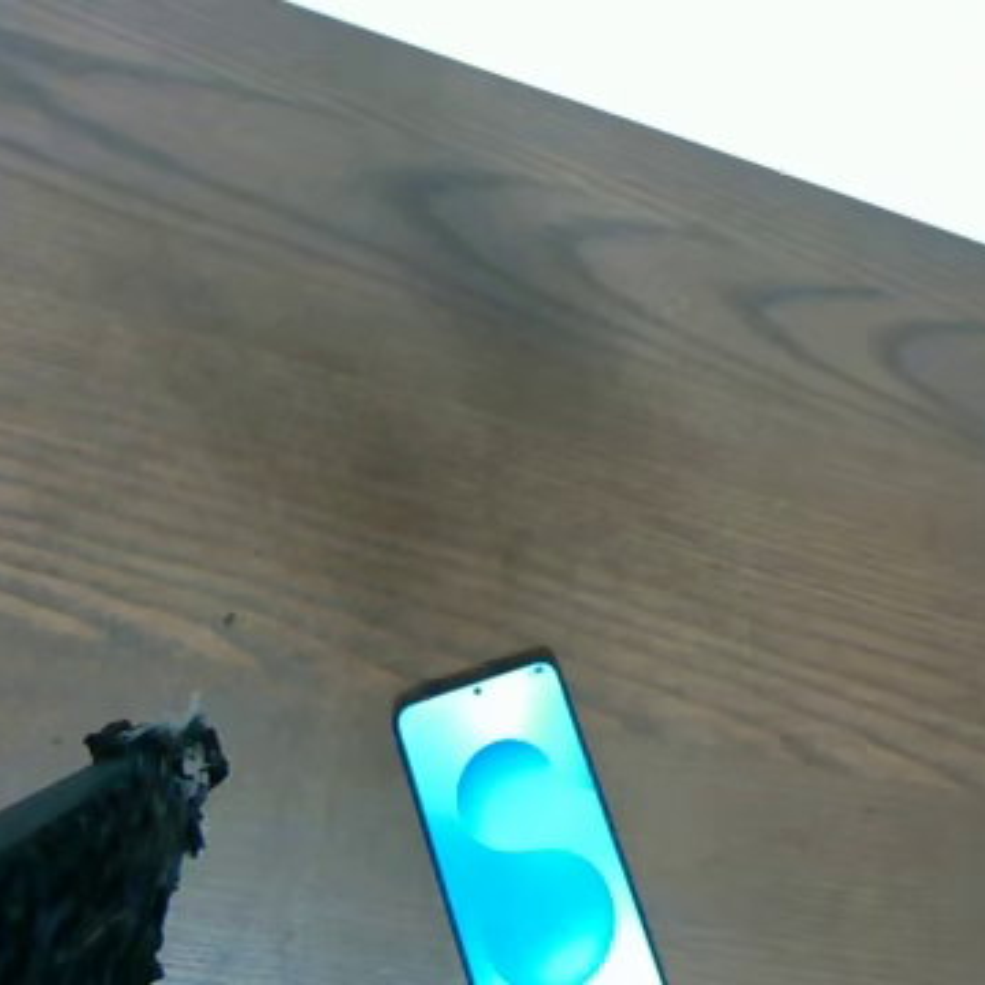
State the lateral offset of the phone at pixel (545, 917) with respect to the gripper tips. -> 2.6 centimetres left
would 7 centimetres of forward travel leave the gripper short of the phone at pixel (545, 917) -> yes
In this wrist-cam shot, should you move up or down to point straight at the phone at pixel (545, 917)? -> down
